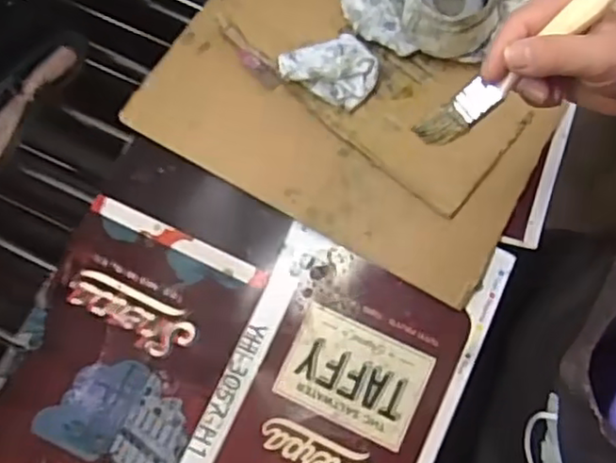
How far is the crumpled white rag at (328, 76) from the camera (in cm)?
52.1
